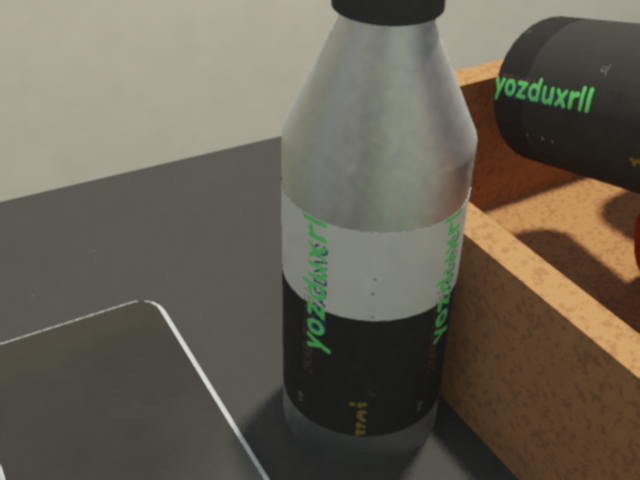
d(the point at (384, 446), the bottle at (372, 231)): 9.1 centimetres.
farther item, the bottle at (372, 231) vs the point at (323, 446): The point at (323, 446).
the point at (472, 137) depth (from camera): 23.3 centimetres.
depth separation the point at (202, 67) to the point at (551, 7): 18.0 centimetres.
